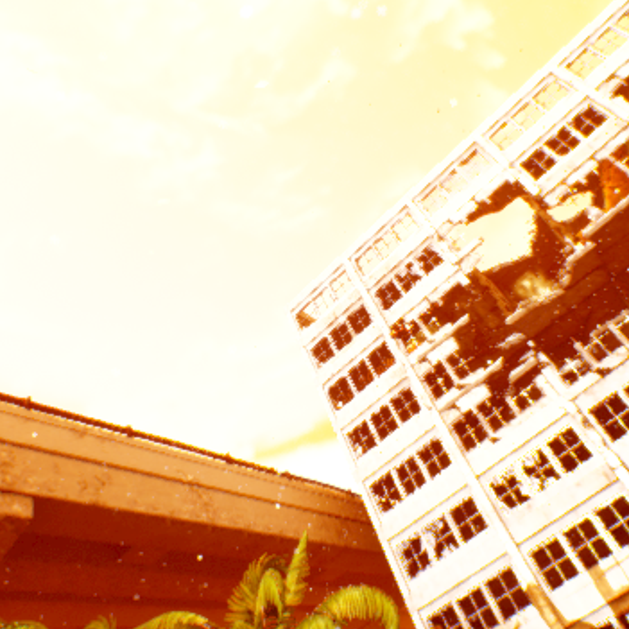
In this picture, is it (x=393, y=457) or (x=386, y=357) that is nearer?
(x=393, y=457)

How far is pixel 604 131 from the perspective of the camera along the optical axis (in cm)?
2596

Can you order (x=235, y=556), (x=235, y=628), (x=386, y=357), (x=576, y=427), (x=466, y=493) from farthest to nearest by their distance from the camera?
(x=386, y=357) > (x=235, y=556) > (x=466, y=493) > (x=576, y=427) > (x=235, y=628)

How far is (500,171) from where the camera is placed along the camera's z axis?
95.1 ft

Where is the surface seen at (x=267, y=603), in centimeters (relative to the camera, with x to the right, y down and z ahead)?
(-115, 734, 1489)

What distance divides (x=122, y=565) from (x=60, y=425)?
6.86 m

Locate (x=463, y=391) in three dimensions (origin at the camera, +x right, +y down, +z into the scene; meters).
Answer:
(6.80, 3.45, 25.88)

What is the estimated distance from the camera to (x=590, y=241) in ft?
82.8

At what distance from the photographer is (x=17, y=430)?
735 inches

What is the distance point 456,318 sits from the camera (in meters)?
31.7

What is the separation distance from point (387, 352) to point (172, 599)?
16.1 metres

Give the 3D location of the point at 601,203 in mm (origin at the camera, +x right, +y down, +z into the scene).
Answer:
(17181, -6668, 33575)

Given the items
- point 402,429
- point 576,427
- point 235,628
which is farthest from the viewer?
point 402,429

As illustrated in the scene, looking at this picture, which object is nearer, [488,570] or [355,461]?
[488,570]

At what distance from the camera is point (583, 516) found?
2089 centimetres

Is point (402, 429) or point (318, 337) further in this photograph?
point (318, 337)

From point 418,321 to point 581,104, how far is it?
13.3m

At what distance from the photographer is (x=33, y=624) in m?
10.8

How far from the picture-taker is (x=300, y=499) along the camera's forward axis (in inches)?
1101

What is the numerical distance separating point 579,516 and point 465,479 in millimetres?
4681

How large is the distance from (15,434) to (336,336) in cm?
1919

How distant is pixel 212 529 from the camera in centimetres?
2322

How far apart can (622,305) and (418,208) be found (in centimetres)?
1224
